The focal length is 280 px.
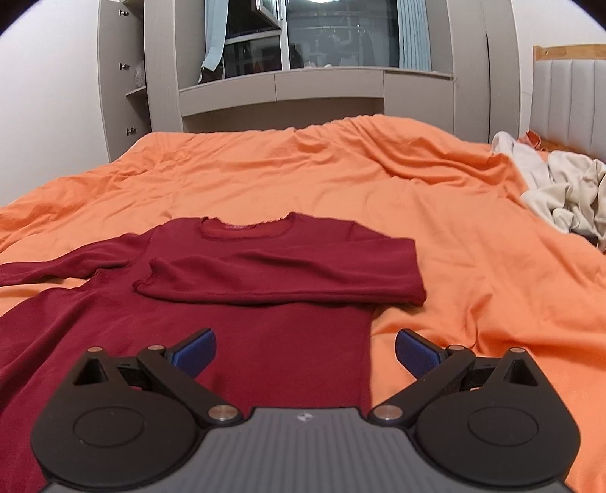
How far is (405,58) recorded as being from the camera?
1.659 metres

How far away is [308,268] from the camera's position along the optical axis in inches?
13.17

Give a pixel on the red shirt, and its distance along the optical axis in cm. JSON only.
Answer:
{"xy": [242, 314], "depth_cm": 26.7}

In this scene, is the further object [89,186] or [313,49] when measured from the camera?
[313,49]

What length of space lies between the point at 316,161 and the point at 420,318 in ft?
2.172

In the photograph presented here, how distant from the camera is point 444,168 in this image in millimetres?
689

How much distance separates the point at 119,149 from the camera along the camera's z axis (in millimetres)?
1694

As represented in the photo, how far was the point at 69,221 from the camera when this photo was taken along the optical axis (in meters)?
0.592

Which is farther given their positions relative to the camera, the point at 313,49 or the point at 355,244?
the point at 313,49

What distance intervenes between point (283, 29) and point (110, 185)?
2056mm

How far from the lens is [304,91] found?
153.7 centimetres

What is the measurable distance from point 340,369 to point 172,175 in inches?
39.85

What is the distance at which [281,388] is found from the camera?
0.174m

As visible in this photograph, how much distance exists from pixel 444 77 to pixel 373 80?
19.13 inches

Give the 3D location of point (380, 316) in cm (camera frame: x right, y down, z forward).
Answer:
(7.2, 5.1, 26.0)

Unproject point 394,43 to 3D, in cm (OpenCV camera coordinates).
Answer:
(82.0, -203.8, 192.5)

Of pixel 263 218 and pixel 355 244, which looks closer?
pixel 355 244

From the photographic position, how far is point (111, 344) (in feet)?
0.633
